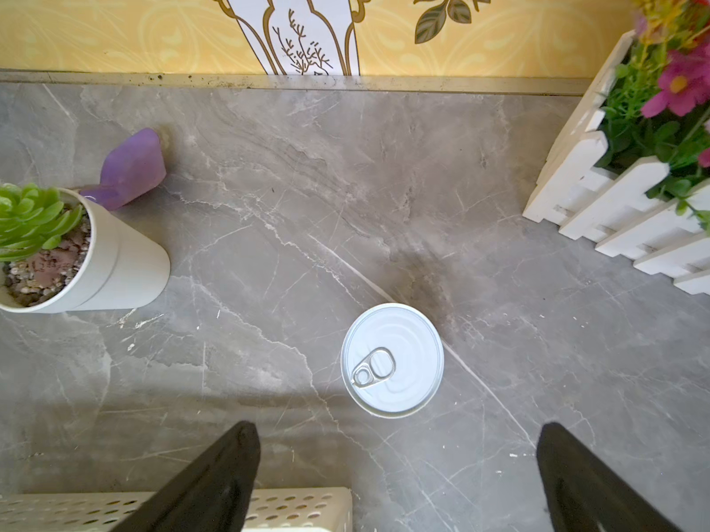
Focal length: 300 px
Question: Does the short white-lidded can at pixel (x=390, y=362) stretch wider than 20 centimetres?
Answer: no

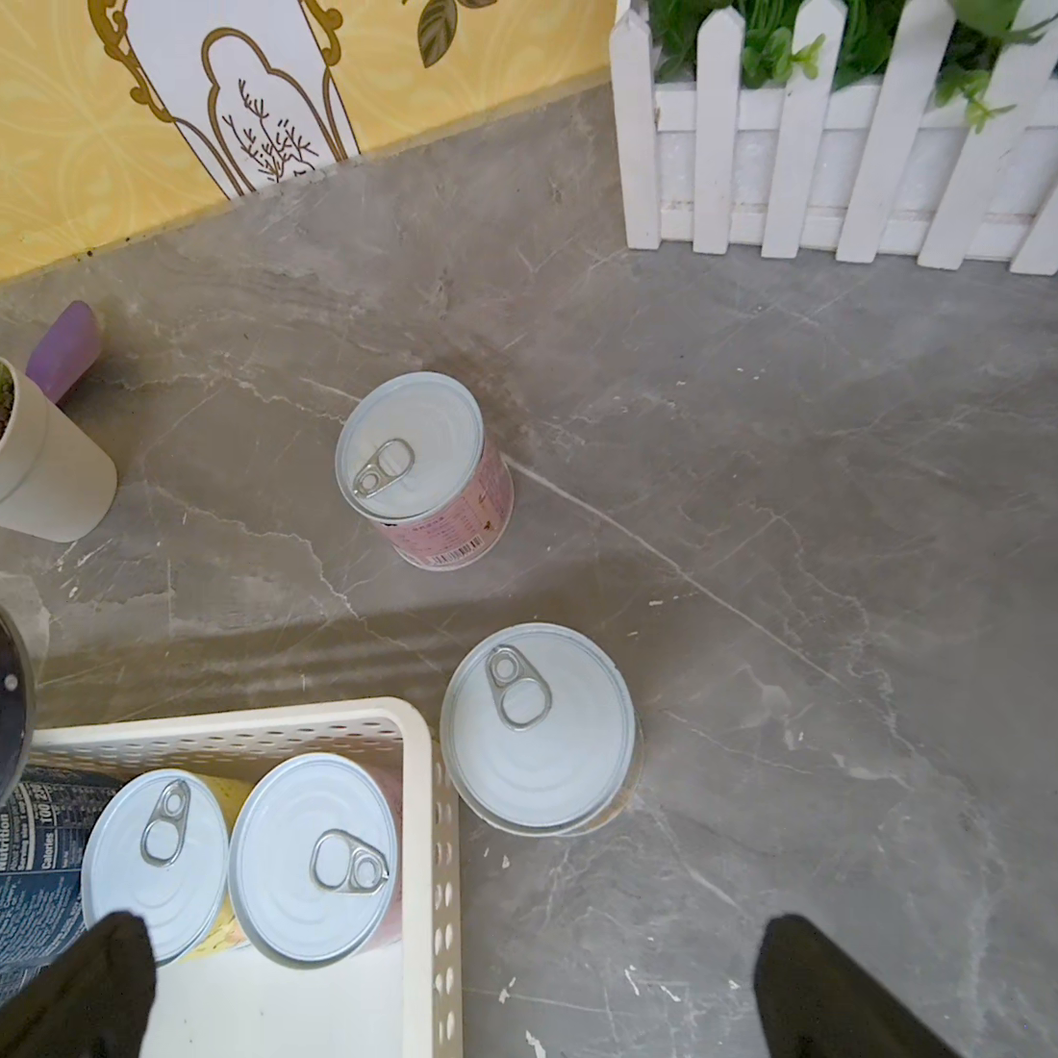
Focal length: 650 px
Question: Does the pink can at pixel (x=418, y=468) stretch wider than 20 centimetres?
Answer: no

